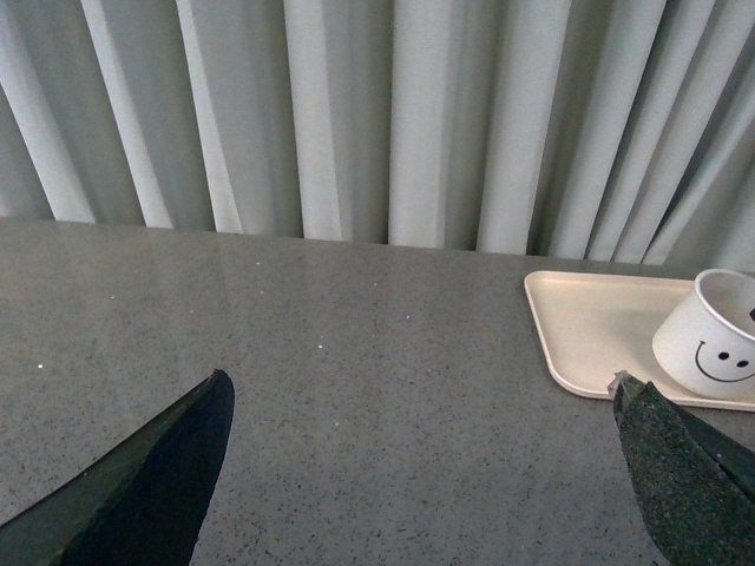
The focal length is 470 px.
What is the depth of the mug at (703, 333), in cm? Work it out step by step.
Physical size ≈ 11.6 cm
Endpoints: (703, 271), (703, 395)
Size in pixels = 395 − 271 = 124 px
Distance = focal length × physical size ÷ size in pixels = 470 × 11.6 ÷ 124 = 44.0 cm
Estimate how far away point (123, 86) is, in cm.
59.5
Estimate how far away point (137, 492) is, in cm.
6.7
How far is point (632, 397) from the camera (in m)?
0.092
